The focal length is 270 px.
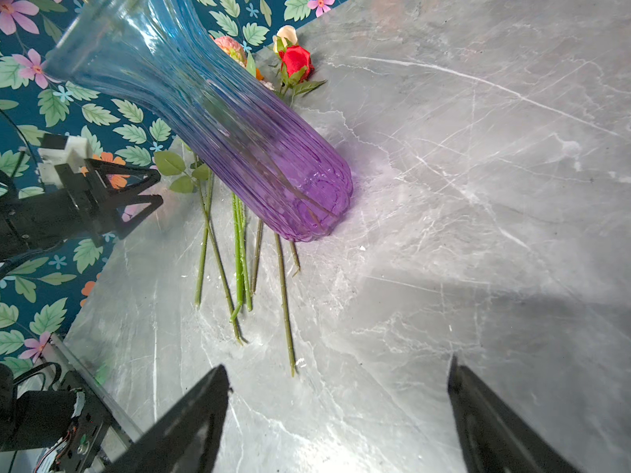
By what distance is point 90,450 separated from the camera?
0.359 meters

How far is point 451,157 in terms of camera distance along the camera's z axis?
23.5cm

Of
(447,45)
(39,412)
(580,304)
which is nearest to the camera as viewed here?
(580,304)

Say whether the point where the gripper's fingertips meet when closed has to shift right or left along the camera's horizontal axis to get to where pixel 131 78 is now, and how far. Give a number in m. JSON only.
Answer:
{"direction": "left", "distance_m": 0.115}

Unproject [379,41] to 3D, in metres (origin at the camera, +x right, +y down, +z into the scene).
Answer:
(0.096, -0.269, 0.376)

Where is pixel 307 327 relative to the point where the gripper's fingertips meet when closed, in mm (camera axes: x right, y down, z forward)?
(-13, 33, 161)

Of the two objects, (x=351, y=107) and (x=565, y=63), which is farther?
(x=351, y=107)

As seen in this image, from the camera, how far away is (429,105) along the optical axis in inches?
10.77

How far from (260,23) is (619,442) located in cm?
82.5

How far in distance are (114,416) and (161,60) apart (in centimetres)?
42.5

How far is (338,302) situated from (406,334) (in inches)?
2.65

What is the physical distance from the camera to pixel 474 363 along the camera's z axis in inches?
6.61

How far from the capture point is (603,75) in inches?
7.26

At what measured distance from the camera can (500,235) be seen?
186 mm

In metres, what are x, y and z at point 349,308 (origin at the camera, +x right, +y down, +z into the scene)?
(0.032, 0.060, 0.238)

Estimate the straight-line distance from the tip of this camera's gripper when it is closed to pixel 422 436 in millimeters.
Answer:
123

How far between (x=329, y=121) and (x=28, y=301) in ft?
2.427

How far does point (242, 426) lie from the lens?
25.7 centimetres

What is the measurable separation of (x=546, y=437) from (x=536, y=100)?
233mm

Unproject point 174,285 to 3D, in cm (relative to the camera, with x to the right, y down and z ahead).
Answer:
(-21.4, 7.0, 43.1)

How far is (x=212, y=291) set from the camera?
1.210 feet

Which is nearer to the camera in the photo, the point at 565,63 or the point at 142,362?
the point at 565,63

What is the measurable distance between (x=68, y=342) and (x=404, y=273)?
692mm

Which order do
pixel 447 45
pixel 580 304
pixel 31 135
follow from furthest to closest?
pixel 31 135 > pixel 447 45 > pixel 580 304

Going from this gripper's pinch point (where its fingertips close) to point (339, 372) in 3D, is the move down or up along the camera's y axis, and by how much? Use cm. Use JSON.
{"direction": "down", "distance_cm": 5.7}

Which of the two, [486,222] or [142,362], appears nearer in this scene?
[486,222]

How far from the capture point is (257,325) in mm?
296
